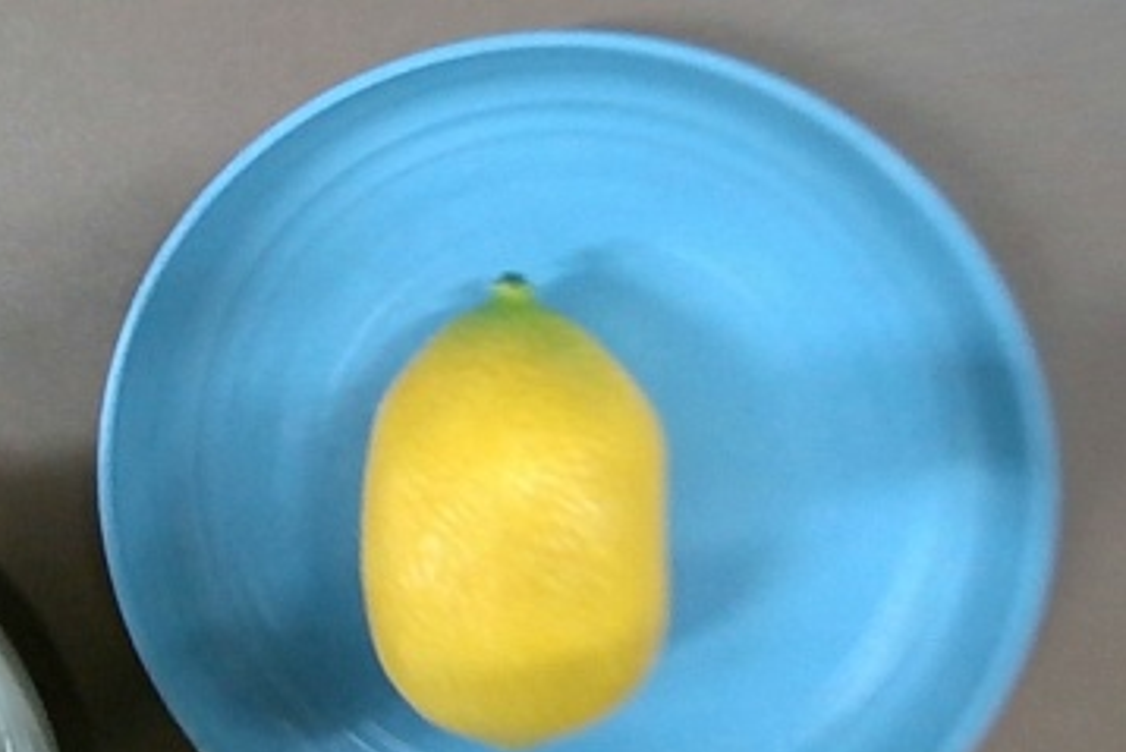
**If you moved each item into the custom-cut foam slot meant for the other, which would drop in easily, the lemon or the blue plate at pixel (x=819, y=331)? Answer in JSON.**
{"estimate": "the lemon"}

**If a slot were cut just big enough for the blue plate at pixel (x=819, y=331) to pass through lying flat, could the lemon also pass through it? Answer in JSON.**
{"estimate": "yes"}

